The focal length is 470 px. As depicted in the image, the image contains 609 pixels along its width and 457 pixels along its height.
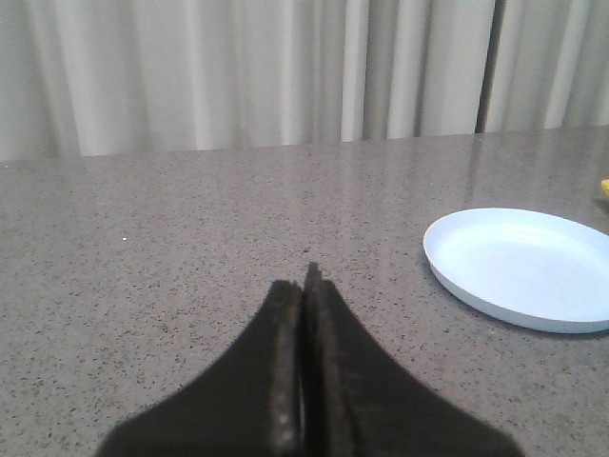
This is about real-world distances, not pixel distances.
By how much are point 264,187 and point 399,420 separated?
554 mm

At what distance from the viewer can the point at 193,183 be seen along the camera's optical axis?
0.625 meters

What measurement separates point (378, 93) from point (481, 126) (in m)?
0.207

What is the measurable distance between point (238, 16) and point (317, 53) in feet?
0.442

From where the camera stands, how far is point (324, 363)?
8.2 centimetres

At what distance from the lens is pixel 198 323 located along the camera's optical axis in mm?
366

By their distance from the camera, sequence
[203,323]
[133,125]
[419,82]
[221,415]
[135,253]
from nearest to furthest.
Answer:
1. [221,415]
2. [203,323]
3. [135,253]
4. [133,125]
5. [419,82]

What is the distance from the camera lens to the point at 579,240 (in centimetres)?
45.7

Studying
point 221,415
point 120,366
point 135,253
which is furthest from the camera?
point 135,253

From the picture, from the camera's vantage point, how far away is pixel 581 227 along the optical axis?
0.464m

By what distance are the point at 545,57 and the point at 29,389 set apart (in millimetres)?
863

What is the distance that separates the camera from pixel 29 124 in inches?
27.85

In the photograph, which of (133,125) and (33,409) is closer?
(33,409)

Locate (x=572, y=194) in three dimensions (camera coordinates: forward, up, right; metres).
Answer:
(0.583, 0.016, 0.331)

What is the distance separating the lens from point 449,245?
0.459 meters

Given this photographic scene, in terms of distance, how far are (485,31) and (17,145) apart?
75.4 centimetres

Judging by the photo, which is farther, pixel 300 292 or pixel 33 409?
pixel 33 409

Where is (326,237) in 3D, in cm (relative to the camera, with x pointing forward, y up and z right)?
(48.7, -3.2, 2.3)

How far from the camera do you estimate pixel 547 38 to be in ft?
2.605

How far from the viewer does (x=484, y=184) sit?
2.023 ft

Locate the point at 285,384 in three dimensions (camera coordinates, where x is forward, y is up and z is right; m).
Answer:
(0.072, -0.027, -0.003)

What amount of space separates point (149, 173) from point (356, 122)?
0.346m
